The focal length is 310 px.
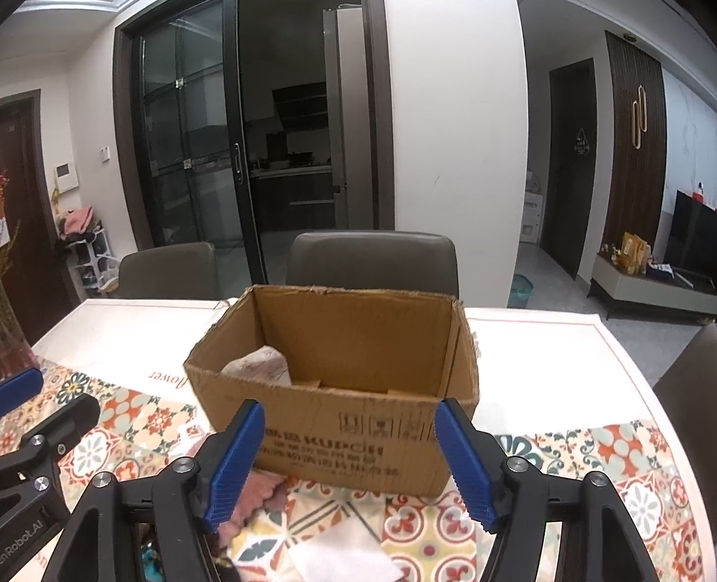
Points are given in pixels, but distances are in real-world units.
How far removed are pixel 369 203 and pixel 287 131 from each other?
242.5 centimetres

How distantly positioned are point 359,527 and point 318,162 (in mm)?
3536

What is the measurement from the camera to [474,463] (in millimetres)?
74

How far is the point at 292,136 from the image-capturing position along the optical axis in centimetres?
323.5

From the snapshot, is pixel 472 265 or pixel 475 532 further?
pixel 472 265

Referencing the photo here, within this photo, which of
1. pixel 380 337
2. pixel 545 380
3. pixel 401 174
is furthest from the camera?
pixel 401 174

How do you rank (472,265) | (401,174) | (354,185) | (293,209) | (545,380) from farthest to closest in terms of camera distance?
(293,209) → (354,185) → (472,265) → (401,174) → (545,380)

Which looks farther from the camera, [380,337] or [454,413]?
[380,337]

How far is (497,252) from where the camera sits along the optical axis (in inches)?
52.01

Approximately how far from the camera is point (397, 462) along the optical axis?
0.217 meters

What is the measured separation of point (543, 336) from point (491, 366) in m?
0.149

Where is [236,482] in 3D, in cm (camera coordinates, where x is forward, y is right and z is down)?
(7.4, -3.7, 5.7)

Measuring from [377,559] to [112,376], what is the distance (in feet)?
1.726

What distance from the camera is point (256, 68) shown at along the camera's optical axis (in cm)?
268.7

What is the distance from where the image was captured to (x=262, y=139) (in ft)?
10.400

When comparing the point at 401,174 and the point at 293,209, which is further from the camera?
the point at 293,209

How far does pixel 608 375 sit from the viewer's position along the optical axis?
36.9cm

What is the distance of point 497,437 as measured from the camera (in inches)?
11.98

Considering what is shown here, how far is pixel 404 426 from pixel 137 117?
205.4 centimetres

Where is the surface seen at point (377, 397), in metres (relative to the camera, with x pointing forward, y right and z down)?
(0.185, 0.013, 0.067)

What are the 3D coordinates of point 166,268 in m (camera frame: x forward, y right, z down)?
(0.684, -0.497, -0.070)

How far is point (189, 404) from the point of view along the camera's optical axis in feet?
1.195

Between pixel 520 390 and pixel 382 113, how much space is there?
1.158m
